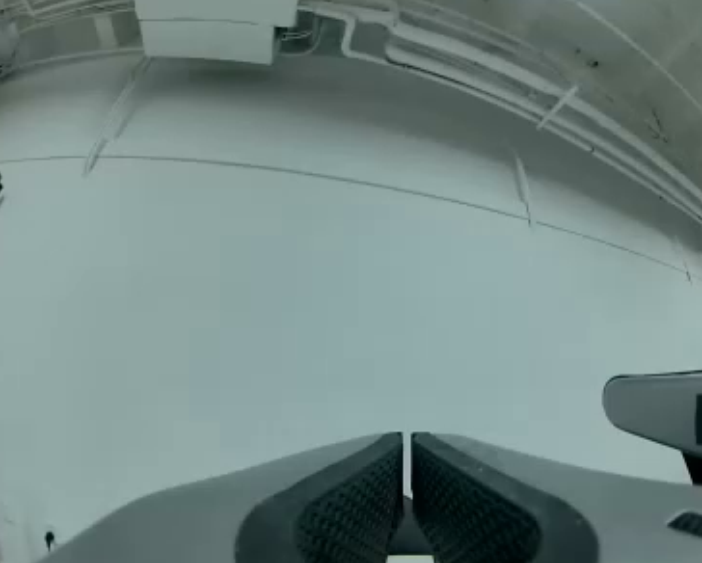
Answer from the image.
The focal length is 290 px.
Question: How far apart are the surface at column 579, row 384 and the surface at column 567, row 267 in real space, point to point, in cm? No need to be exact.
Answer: about 69 centimetres

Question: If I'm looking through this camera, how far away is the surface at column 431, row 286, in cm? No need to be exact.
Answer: about 122 centimetres

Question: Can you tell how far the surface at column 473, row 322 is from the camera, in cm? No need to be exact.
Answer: about 118 centimetres

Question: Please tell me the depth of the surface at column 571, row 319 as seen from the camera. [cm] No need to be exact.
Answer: about 127 centimetres

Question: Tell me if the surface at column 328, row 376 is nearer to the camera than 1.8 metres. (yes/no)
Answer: yes

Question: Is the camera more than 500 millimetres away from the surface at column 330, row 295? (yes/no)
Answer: yes

